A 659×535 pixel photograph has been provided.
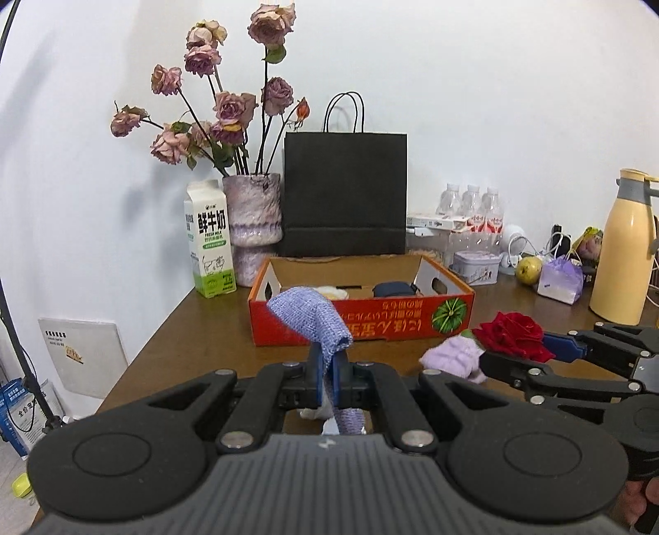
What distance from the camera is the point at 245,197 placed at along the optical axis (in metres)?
0.58

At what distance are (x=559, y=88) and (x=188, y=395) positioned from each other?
3.695 feet

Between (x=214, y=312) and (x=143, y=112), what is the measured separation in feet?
1.42

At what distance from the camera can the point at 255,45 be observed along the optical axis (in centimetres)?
58.3

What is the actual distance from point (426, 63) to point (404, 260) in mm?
512

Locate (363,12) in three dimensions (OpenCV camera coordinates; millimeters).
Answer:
(88, -660, 566)

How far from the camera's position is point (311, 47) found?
0.60m

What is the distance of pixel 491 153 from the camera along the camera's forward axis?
697 millimetres

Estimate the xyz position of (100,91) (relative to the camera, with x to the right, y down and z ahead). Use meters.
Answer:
(-0.634, -0.507, 0.563)

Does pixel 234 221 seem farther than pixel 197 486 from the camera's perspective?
Yes

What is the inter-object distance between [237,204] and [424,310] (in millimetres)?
404

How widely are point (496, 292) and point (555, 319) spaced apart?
0.529 feet

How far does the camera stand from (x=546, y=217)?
759 mm

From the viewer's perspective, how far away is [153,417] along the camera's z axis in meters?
0.06

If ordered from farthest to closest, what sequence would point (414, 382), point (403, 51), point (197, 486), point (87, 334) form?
point (87, 334)
point (403, 51)
point (414, 382)
point (197, 486)

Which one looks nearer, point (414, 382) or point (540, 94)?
point (414, 382)

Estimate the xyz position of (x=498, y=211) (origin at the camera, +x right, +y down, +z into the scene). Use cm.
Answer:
(45.0, -16.5, 71.7)

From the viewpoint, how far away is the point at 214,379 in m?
0.09

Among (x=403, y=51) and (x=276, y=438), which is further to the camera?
(x=403, y=51)

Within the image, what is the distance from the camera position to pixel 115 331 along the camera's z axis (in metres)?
0.77

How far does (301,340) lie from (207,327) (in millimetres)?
168

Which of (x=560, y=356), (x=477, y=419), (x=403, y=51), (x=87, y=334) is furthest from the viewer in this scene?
(x=87, y=334)

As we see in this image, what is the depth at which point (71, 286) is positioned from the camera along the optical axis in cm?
72.4
